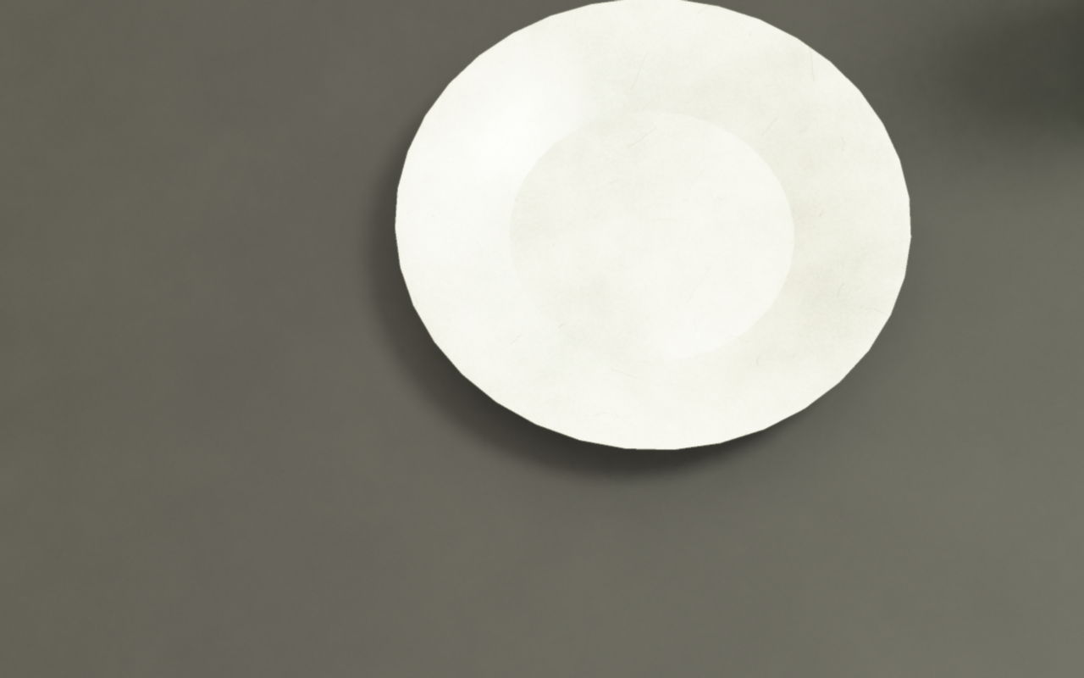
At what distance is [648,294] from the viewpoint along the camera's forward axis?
2.343 feet

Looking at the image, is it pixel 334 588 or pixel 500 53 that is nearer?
pixel 334 588

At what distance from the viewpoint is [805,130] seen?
2.399ft

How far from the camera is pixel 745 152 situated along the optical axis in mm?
736

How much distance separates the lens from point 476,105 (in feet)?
2.407

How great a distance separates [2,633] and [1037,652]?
0.304m

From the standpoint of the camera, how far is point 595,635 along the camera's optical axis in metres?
0.670

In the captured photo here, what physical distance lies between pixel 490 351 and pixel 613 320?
4.2 cm

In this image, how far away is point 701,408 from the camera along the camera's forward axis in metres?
0.686

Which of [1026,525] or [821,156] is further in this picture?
[821,156]

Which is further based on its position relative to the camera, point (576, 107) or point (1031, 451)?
point (576, 107)

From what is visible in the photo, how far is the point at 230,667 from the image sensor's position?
2.189ft

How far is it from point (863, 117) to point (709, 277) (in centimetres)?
7.2

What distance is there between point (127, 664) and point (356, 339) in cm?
12.3

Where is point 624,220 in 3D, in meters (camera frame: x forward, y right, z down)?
(0.726, 0.026, -0.038)

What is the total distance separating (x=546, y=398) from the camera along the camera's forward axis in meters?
0.687

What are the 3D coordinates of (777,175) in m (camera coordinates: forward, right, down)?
(0.732, 0.076, -0.053)

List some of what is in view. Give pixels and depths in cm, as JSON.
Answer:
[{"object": "plate", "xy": [653, 224], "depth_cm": 72.5}]
